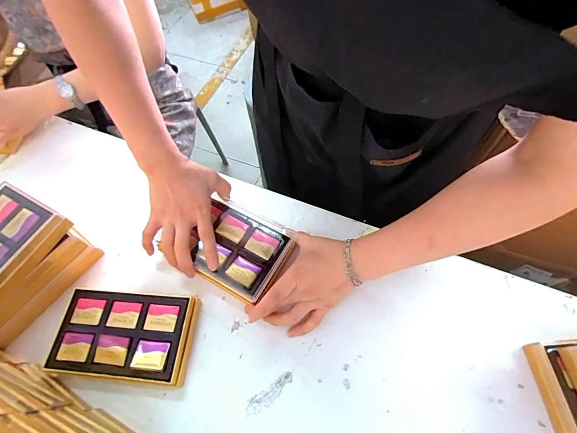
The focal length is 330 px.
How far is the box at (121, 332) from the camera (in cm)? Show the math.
Edge pixels: (59, 326), (192, 342)
True size ≈ 16.8 cm
Apparent size = √((192 − 59)² + (342 − 326)²) = 134 px
Depth = focal length × true size ÷ apparent size = 330 × 16.8 ÷ 134 = 41.4 cm
